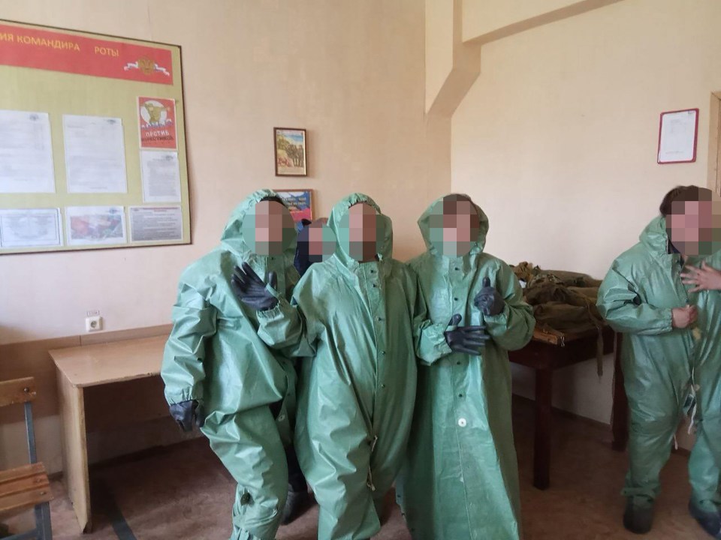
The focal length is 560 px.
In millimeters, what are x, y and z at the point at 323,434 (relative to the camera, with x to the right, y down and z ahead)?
(-120, 530, 1792)

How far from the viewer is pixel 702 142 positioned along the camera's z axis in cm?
275

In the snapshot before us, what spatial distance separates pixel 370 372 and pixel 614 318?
105 cm

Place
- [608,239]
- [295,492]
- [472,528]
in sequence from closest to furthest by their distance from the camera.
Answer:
[472,528] → [295,492] → [608,239]

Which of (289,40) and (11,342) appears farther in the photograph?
(289,40)

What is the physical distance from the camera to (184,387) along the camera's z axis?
181cm

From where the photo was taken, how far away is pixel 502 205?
3.78 metres

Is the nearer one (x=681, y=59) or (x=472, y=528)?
(x=472, y=528)

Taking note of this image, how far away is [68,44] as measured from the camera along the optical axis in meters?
2.66

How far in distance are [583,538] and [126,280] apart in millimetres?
2462

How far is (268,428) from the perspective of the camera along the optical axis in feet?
6.13

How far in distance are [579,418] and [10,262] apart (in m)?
3.21

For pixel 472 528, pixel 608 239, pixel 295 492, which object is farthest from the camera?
pixel 608 239

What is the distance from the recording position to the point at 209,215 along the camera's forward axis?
3137 millimetres

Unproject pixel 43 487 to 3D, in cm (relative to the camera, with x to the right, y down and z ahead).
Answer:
(-107, 74, 189)

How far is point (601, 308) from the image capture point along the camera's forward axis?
90.7 inches

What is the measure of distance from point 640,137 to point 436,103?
56.3 inches

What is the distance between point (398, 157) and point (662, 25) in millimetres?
1727

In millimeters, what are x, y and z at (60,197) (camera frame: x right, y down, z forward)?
(-1449, -350, 2689)

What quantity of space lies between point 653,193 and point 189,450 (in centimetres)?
290

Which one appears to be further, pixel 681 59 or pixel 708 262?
pixel 681 59

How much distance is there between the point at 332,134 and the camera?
359cm

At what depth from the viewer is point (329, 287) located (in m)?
1.84
